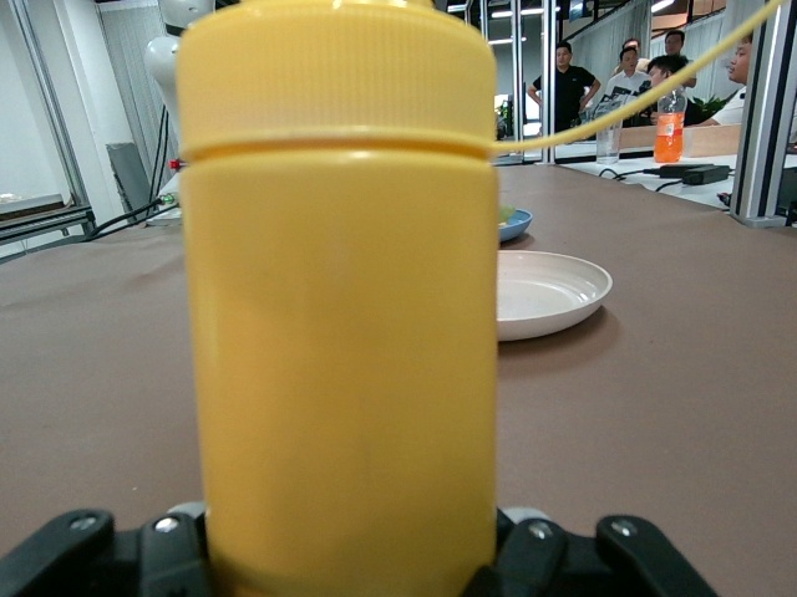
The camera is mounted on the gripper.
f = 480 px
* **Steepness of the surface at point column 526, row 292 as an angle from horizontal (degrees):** 1
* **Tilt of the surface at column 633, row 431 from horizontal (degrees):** 0
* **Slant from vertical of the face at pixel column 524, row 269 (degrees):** 68
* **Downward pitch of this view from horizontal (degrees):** 19
